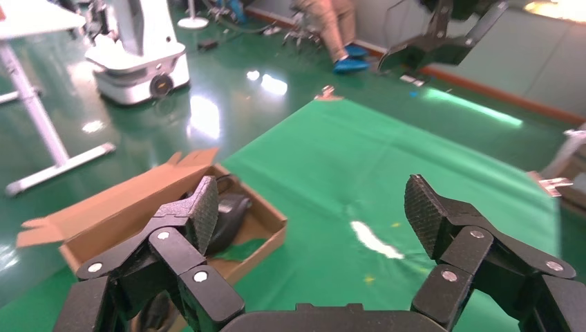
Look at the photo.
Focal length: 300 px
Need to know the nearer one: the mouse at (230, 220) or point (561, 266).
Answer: Point (561, 266) is closer to the camera.
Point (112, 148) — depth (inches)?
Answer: About 69 inches.
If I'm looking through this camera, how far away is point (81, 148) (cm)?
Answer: About 176 centimeters from the camera.
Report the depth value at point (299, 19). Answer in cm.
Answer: I'd estimate 345 centimeters.
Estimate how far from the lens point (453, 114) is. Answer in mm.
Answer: 2443 millimeters.
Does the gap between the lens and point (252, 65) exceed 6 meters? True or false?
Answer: False.
